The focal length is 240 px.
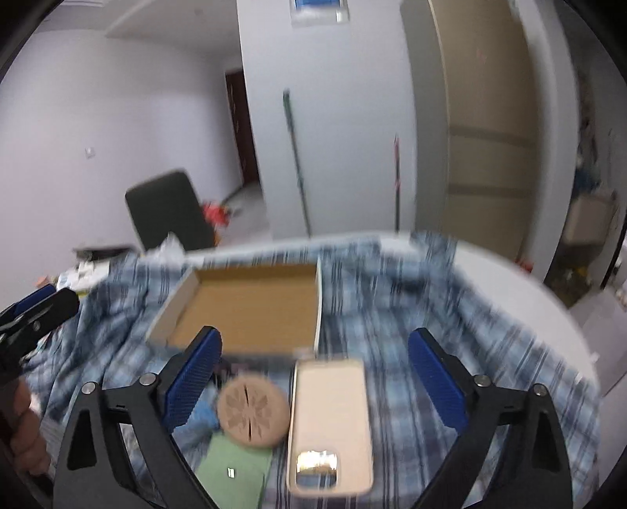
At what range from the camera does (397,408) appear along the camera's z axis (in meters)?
0.205

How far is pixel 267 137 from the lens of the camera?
1257mm

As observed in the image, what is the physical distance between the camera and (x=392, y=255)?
0.377 meters

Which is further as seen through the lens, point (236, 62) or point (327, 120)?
point (236, 62)

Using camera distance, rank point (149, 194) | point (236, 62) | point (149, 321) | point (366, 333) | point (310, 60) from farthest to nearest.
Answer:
point (236, 62) → point (310, 60) → point (149, 194) → point (149, 321) → point (366, 333)

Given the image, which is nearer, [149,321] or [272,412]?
[272,412]

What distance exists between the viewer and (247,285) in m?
0.414

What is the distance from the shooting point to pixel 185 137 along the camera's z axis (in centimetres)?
232.0

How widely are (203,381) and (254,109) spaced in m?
1.458

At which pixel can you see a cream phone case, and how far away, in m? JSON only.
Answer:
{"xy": [329, 426], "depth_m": 0.187}

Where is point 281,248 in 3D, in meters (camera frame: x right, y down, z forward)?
(-0.068, -0.029, 0.523)

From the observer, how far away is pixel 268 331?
32.2 cm

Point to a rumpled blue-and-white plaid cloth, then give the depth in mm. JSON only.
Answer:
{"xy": [395, 298], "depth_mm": 352}

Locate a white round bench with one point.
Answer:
[521,282]

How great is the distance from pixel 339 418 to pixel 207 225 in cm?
126.5

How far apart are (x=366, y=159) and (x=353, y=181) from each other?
157 mm

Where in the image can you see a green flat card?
(234, 469)

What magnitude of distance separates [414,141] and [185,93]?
9.038ft

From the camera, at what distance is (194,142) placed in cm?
252.1

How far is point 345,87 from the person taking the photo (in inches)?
41.83

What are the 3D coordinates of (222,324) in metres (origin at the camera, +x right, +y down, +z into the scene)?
(-0.136, 0.095, 0.337)

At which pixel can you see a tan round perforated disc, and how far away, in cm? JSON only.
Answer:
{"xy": [252, 412], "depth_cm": 19.1}
